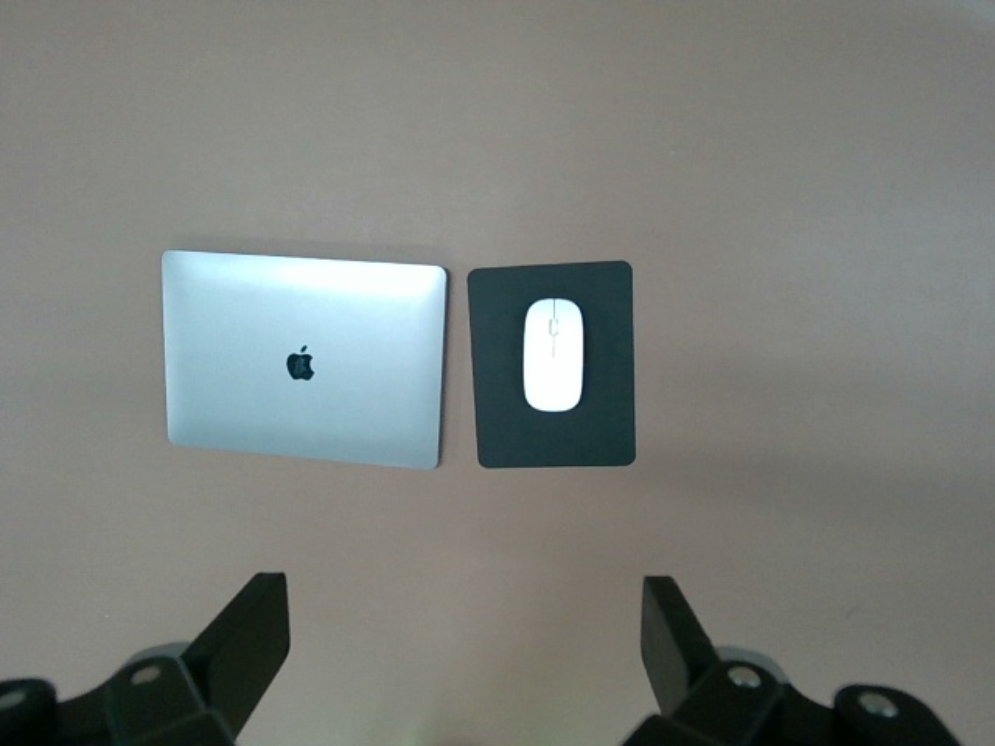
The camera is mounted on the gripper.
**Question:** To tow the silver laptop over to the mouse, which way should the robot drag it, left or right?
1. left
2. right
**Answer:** 2

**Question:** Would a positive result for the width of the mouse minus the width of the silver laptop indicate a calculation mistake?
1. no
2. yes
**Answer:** 2

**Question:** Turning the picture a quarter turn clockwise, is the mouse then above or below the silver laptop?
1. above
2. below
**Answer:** 2

